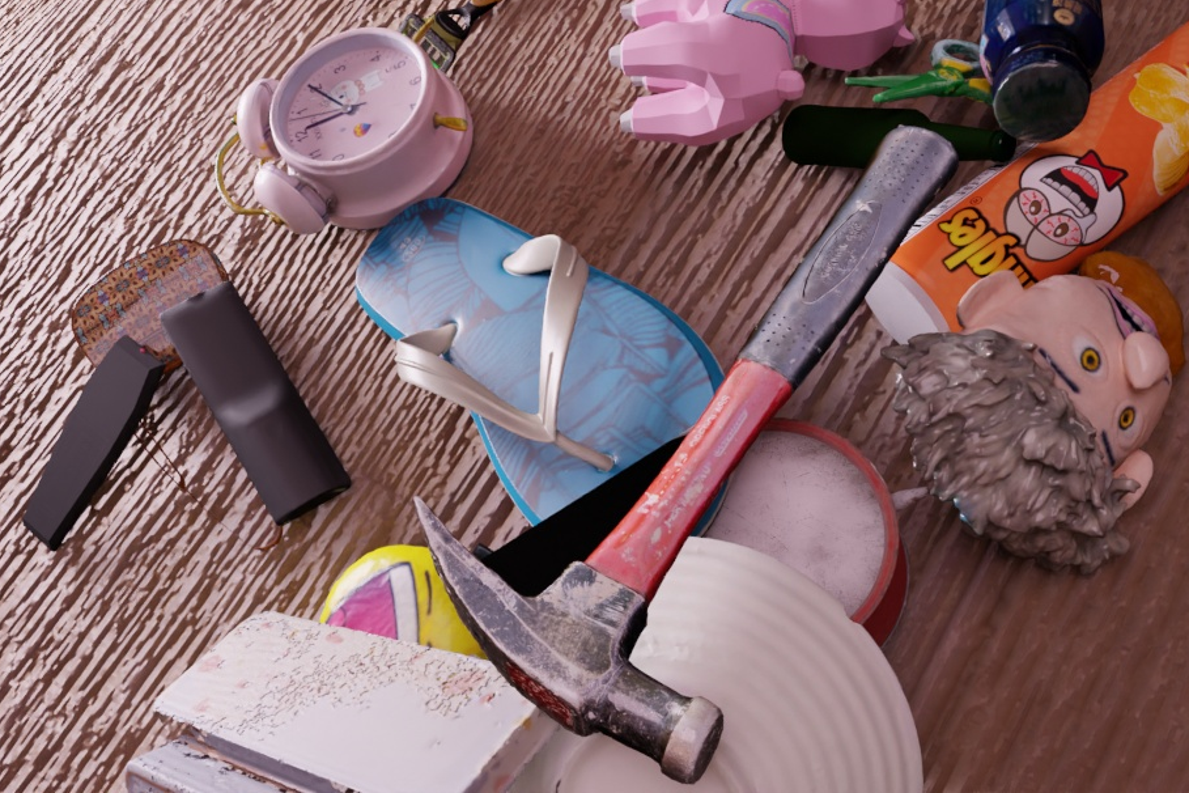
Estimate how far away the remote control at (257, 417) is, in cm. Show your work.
Edge pixels: (195, 295), (317, 507)
Real size across the view ≈ 13.2 cm
Size in the image = √((317 - 195)² + (507 - 295)²) = 245 px
Focal length ≈ 1200 px
Distance = focal length × real size / size in the image = 1200 × 13.2 / 245 = 64.7 cm
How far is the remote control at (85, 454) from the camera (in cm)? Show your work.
Edge pixels: (143, 348), (37, 538)
Real size across the view ≈ 12.0 cm
Size in the image = √((143 - 37)² + (538 - 348)²) = 218 px
Distance = focal length × real size / size in the image = 1200 × 12.0 / 218 = 66.1 cm
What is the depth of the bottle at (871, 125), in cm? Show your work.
Edge pixels: (782, 134), (1017, 145)
Real size across the view ≈ 11.9 cm
Size in the image = √((1017 - 782)² + (145 - 134)²) = 235 px
Distance = focal length × real size / size in the image = 1200 × 11.9 / 235 = 60.8 cm
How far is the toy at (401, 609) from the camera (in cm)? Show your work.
Edge pixels: (317, 620), (483, 653)
Real size across the view ≈ 8.1 cm
Size in the image = √((483 - 317)² + (653 - 620)²) = 169 px
Distance = focal length × real size / size in the image = 1200 × 8.1 / 169 = 57.5 cm
